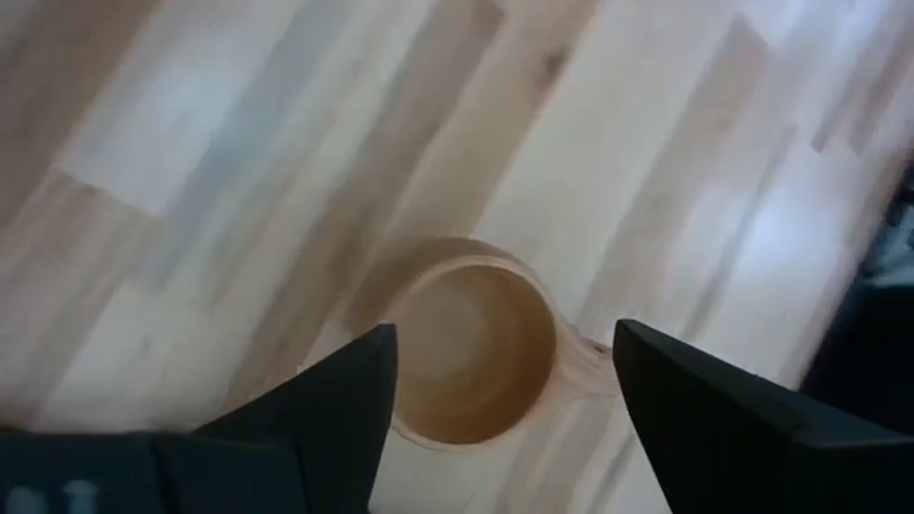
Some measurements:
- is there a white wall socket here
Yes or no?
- No
- Give a pixel on a wooden cup, and its distance along the optical axis in meters.
- (471, 343), 0.269 m
